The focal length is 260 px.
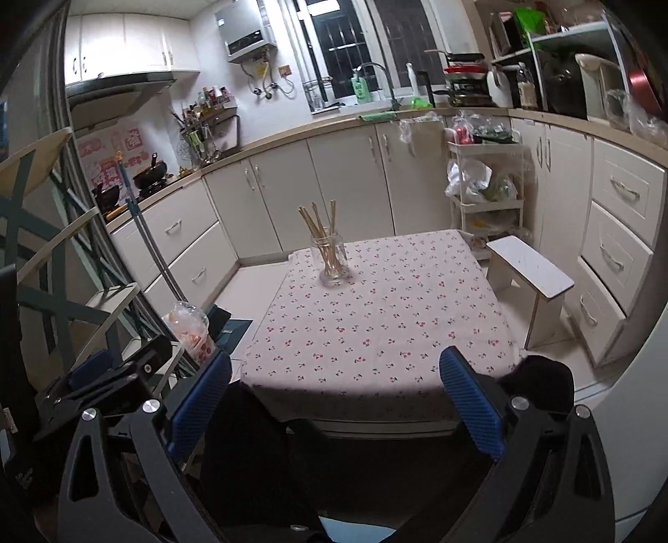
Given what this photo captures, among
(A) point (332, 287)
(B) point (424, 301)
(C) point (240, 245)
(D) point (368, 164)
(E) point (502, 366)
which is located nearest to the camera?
(E) point (502, 366)

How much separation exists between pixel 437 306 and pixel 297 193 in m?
1.21

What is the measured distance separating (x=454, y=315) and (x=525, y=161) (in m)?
1.04

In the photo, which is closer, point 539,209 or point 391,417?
point 391,417

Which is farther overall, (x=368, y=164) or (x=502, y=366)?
(x=368, y=164)

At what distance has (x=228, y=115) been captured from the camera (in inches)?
65.05

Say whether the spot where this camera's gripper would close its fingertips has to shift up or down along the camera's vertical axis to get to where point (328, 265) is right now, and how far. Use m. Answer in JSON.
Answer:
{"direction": "up", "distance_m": 0.075}

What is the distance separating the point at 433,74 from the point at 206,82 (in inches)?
73.70

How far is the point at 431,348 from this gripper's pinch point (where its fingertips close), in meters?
0.34

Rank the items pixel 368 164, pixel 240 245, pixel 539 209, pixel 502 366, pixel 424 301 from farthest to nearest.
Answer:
1. pixel 240 245
2. pixel 368 164
3. pixel 539 209
4. pixel 424 301
5. pixel 502 366

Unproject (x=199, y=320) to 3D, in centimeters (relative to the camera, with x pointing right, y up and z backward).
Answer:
(-48.0, -14.3, -80.5)

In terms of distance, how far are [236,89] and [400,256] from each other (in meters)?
2.01

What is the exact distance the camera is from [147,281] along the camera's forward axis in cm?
100.2

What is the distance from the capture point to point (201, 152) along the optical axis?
172.9 cm

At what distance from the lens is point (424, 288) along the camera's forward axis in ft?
1.80

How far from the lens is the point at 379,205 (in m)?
1.41

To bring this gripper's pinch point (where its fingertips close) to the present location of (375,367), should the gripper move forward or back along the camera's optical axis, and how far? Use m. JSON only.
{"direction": "forward", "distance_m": 0.284}

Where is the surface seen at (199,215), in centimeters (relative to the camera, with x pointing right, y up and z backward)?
(-90.6, 42.7, -149.7)

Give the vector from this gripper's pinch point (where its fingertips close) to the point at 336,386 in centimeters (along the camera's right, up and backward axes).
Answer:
(0.0, -13.9, -27.2)

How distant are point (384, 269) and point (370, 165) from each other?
34.00 inches

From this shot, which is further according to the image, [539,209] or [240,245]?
[240,245]

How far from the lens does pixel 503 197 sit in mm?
974

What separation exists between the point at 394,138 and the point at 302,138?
1.634 feet

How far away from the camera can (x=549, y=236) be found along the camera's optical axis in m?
0.85

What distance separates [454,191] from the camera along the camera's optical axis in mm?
1069

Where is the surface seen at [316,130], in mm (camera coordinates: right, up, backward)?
(-104, 801, -1215)

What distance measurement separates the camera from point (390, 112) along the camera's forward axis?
107.1 centimetres
